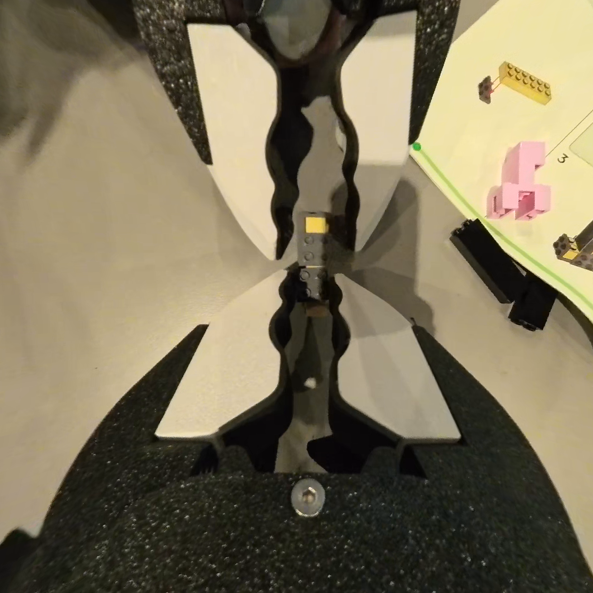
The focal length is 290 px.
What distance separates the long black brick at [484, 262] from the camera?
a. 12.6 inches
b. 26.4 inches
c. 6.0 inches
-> c
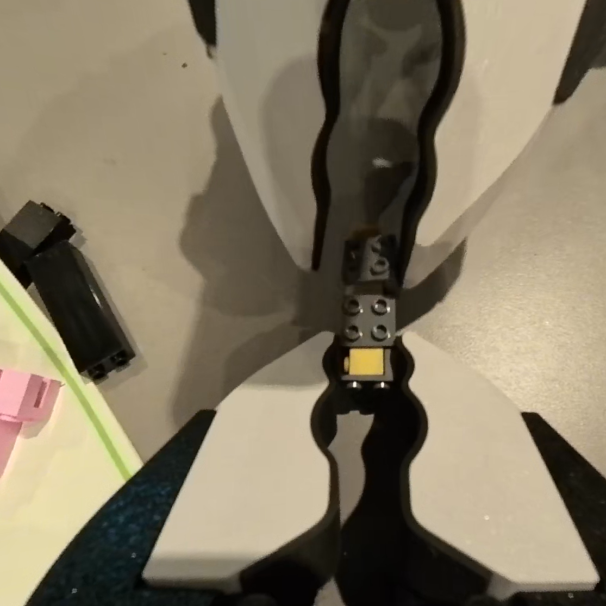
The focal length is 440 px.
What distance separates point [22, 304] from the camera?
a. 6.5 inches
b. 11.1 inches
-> a
